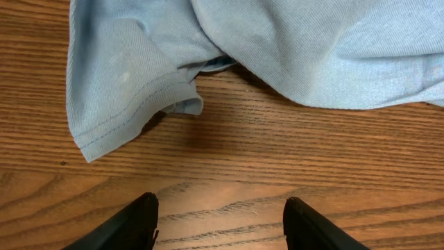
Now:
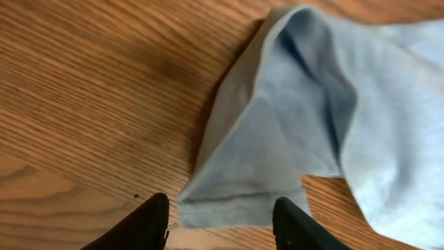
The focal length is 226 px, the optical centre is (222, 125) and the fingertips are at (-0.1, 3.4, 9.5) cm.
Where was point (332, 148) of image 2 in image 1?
[198, 27]
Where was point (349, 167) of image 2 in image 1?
[217, 36]
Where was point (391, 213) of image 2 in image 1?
[294, 70]
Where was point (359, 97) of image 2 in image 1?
out of view
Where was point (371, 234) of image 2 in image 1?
[314, 118]
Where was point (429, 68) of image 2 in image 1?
out of view
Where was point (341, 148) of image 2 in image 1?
[198, 17]
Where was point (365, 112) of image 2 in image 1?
out of view
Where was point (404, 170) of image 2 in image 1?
[275, 17]
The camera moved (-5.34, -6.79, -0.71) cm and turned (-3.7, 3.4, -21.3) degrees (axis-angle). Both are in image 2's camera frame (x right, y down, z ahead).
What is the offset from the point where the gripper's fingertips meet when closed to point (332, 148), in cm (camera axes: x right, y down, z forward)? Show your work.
Match in image 1: (198, 27)
Lens distortion: small
Without the rotation = (198, 27) rotated by (3.7, -3.4, 21.3) degrees = (225, 4)
Shift in y = 4 − 148 = -144 px
Pixels from centre = 4 − 125 = -121 px
Depth = (focal length × move down − pixels from centre × move ahead) / shift = (226 × (-6.79) − (-121) × (-0.71)) / (-144) = (-1534.54 − 85.91) / (-144) = -1620.45 / (-144) = 11.3 cm
Right of the camera = (x − centre x) × depth / focal length = (332 − 222) × 11.3 / 226 = 5.5 cm
Down from the camera = (y − centre y) × depth / focal length = (148 − 125) × 11.3 / 226 = 1.2 cm
Offset = (right, down, depth) − fingertips = (5.5, 1.2, 11.3) − (-0.1, 3.4, 9.5) = (5.6, -2.2, 1.8) cm
If I closed now, would that point be between the fingertips? no
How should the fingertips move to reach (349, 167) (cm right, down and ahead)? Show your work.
Match in image 1: (217, 36)
Lens distortion: small
Without the rotation = (217, 36) rotated by (3.7, -3.4, 21.3) degrees = (240, 21)
Shift in y = 21 − 167 = -146 px
Pixels from centre = 21 − 125 = -104 px
Depth = (focal length × move down − pixels from centre × move ahead) / shift = (226 × (-6.79) − (-104) × (-0.71)) / (-146) = (-1534.54 − 73.84) / (-146) = -1608.38 / (-146) = 11.0 cm
Right of the camera = (x − centre x) × depth / focal length = (349 − 222) × 11.0 / 226 = 6.2 cm
Down from the camera = (y − centre y) × depth / focal length = (167 − 125) × 11.0 / 226 = 2.0 cm
Offset = (right, down, depth) − fingertips = (6.2, 2.0, 11.0) − (-0.1, 3.4, 9.5) = (6.3, -1.4, 1.5) cm
If I closed now, would that point be between the fingertips? no
